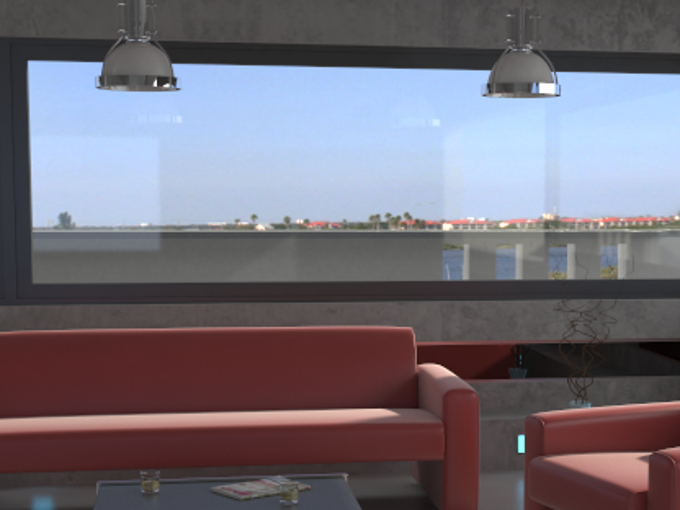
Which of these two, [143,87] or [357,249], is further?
[357,249]

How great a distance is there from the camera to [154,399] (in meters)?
7.56

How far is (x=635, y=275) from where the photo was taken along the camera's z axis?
349 inches

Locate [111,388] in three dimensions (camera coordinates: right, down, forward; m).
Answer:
(-1.16, 0.69, 7.55)

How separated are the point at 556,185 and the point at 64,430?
3.50 metres

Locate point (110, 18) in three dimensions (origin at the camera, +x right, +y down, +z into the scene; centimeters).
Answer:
(-127, -131, 834)

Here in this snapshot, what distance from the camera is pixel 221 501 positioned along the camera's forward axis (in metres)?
5.62

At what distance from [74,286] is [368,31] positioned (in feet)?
7.34

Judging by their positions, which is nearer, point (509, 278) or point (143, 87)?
point (143, 87)

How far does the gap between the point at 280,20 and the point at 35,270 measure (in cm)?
200

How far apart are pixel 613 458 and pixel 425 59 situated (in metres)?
3.43

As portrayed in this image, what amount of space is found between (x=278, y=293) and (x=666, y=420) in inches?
117

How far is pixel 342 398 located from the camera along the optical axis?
766 centimetres

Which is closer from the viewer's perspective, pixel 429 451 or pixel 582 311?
pixel 429 451

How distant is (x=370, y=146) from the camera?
8.67 m

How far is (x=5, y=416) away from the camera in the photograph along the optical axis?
7.48 m

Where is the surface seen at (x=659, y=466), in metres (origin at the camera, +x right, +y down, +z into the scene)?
(1.17, 0.77, 5.19)

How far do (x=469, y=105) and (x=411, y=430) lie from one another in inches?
101

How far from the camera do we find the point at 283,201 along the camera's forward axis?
863 cm

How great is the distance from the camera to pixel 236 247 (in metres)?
8.61

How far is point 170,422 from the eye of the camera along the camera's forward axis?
22.7 feet
